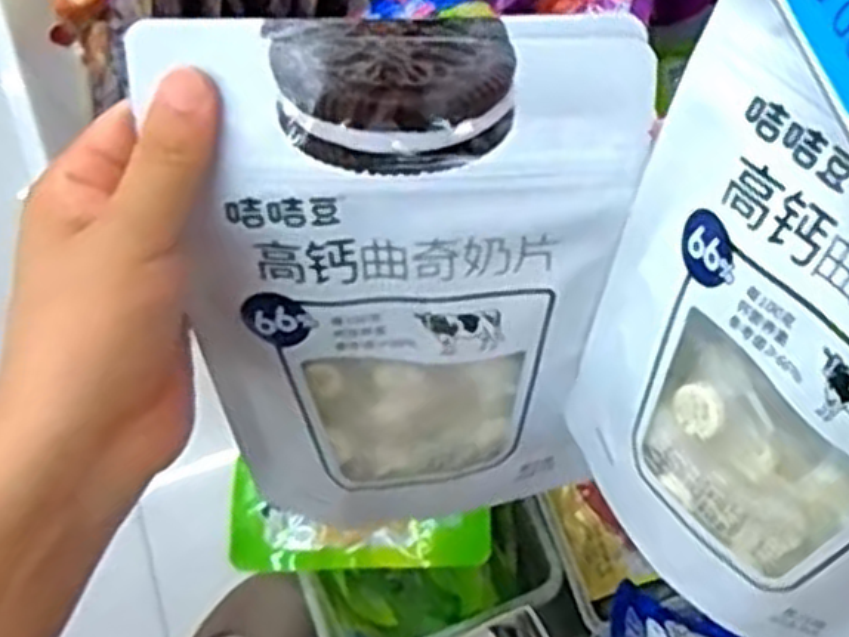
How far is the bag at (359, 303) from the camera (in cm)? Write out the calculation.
Opposite edges: (130, 103), (654, 103)
True size ≈ 19.9 cm
Size in pixels = 654 - 130 = 524 px
Focal length ≈ 1010 px
Distance from the camera = focal length · true size / size in pixels = 1010 · 19.9 / 524 = 38.4 cm
